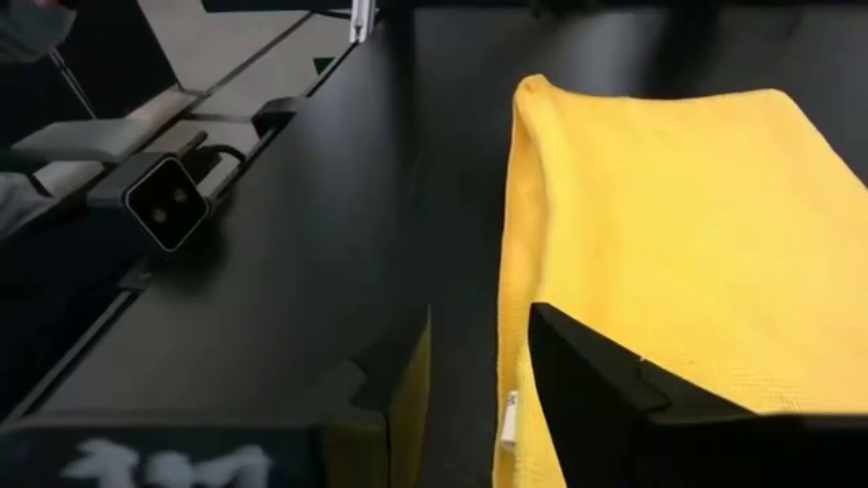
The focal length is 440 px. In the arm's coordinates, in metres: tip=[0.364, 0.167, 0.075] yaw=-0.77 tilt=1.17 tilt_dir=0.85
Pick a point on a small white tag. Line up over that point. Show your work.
Small white tag: pixel (507, 433)
Spot straight below the gripper: (490, 450)
Error right in the image ≈ 0.007 m
Error up in the image ≈ 0.006 m
Image right, in the arm's axes = (cos(yaw), sin(yaw)) = (cos(-0.77), sin(-0.77)) = (0.718, -0.696)
Image up, in the arm's axes = (-sin(yaw), cos(yaw)) = (0.696, 0.718)
Move = error right × image right + error up × image up = 0.007 × (0.718, -0.696) + 0.006 × (0.696, 0.718) = (0.009, -0.001) m
Target = tip + move = (0.364, 0.167) + (0.009, -0.001) = (0.373, 0.166) m
Distance to move = √(0.009² + (-0.001)²) = 0.009 m
Lined up before moving (within 0.02 m)? 0.009 < 0.02, so yes
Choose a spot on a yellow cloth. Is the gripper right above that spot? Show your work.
Yellow cloth: pixel (685, 229)
Spot straight below the gripper: (490, 450)
Error right in the image ≈ 0.111 m
Error up in the image ≈ 0.108 m
Image right, in the arm's axes = (cos(yaw), sin(yaw)) = (cos(-0.77), sin(-0.77)) = (0.718, -0.696)
Image up, in the arm's axes = (-sin(yaw), cos(yaw)) = (0.696, 0.718)
Move = error right × image right + error up × image up = 0.111 × (0.718, -0.696) + 0.108 × (0.696, 0.718) = (0.155, 0.000) m
Target = tip + move = (0.364, 0.167) + (0.155, 0.000) = (0.519, 0.167) m
Distance to move = √(0.155² + 0.000²) = 0.155 m
Lined up (within 0.02 m)? 0.155 ≥ 0.02, so no
